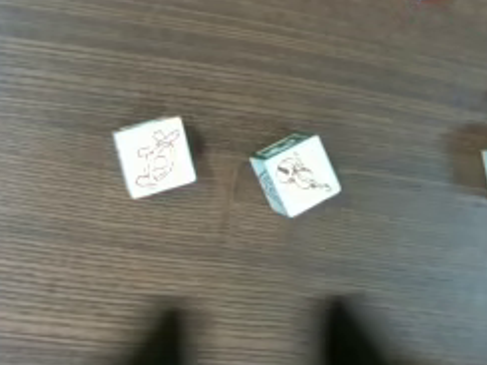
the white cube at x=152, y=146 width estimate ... 29 mm
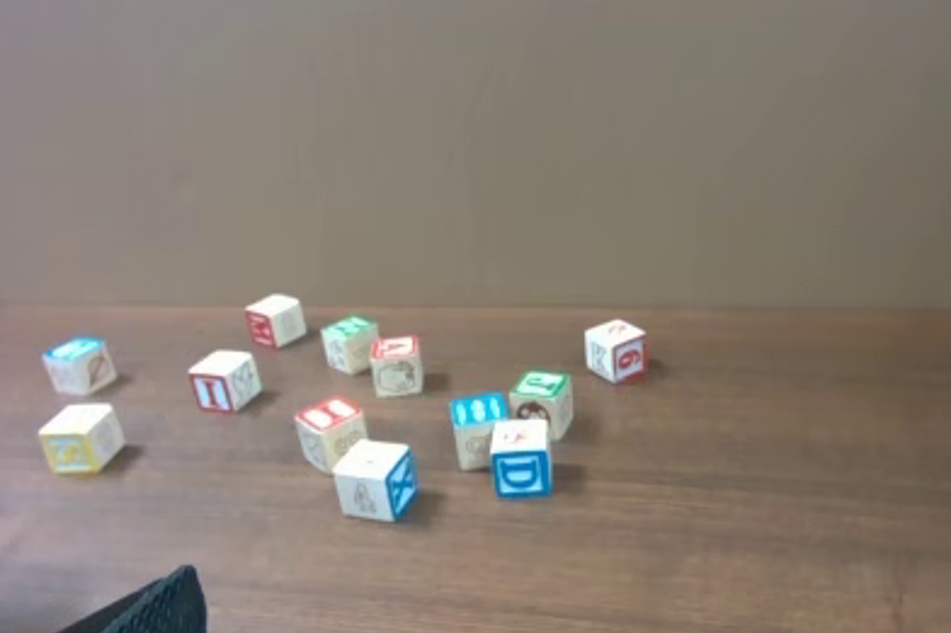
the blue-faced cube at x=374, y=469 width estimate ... 40 mm
